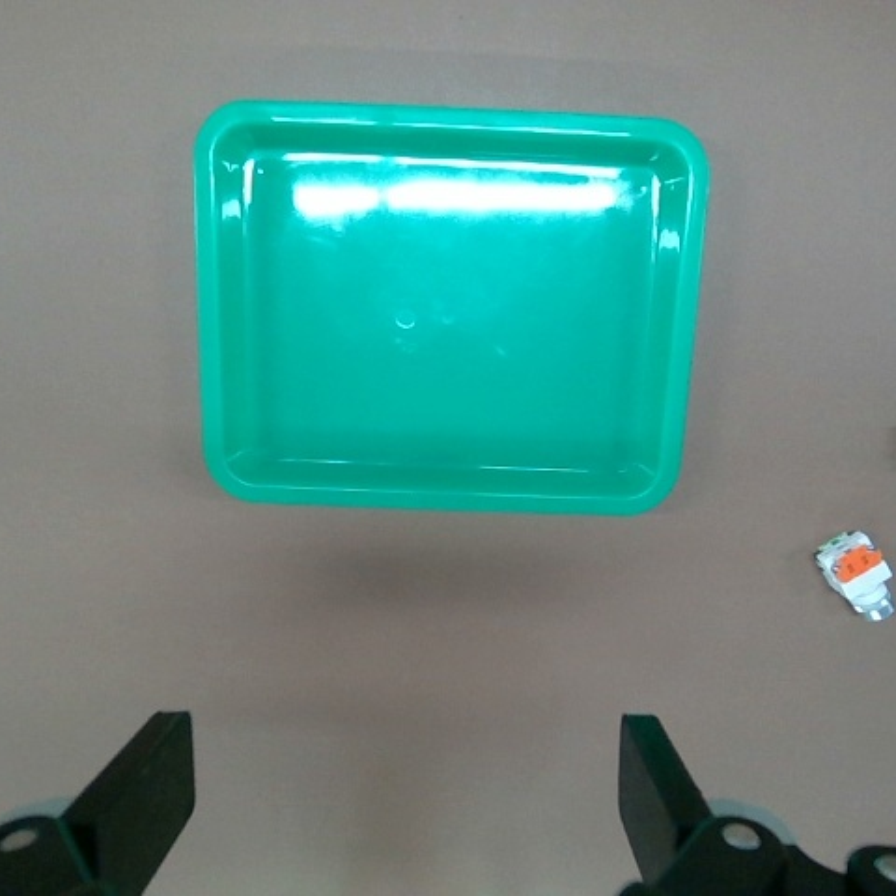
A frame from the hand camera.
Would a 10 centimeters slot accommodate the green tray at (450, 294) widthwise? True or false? False
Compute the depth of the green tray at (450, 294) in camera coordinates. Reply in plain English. The camera depth at the green tray at (450, 294) is 50.6 centimeters.
